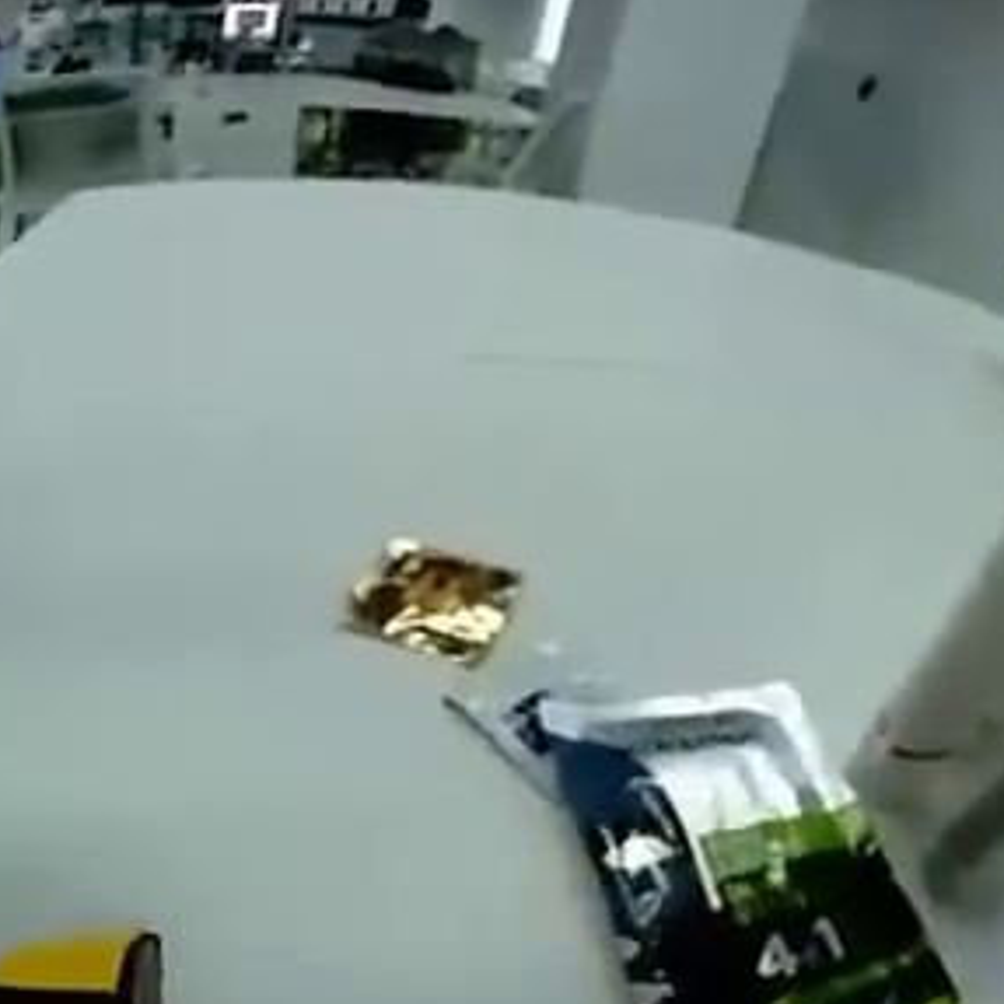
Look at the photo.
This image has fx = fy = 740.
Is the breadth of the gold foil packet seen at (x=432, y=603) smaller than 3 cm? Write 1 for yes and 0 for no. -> 0
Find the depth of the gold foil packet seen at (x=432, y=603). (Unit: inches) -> 12.3
